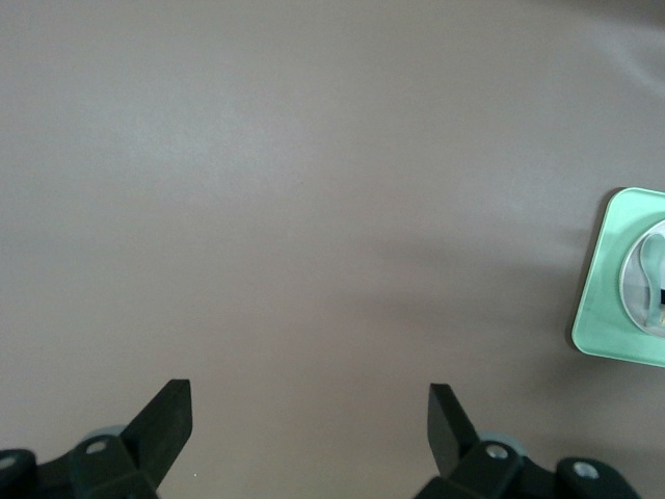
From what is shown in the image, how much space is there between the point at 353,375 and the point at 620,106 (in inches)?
22.47

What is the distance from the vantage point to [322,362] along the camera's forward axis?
63.5 centimetres

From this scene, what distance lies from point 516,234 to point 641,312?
0.767 feet

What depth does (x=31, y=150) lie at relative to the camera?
58.4 cm

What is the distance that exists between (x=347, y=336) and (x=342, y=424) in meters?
0.149

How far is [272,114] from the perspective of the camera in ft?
1.914

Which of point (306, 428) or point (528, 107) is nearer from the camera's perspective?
point (528, 107)

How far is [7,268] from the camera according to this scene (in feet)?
1.991

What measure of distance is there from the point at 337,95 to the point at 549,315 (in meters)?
0.470

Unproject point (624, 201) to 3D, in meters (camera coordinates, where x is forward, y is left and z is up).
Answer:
(0.602, -0.437, 0.080)

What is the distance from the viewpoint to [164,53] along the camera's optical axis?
0.569 metres

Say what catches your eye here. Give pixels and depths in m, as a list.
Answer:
- tray (603,301): 0.623 m
- plate (636,271): 0.612 m

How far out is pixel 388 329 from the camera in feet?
2.065

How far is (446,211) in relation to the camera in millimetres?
607

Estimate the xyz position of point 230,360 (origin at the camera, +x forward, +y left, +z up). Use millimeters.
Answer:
(633, 166, -167)

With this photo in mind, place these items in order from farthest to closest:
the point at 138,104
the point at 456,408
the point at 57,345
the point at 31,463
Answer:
the point at 57,345
the point at 138,104
the point at 456,408
the point at 31,463

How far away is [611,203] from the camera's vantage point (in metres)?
0.602

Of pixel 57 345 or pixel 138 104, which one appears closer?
pixel 138 104
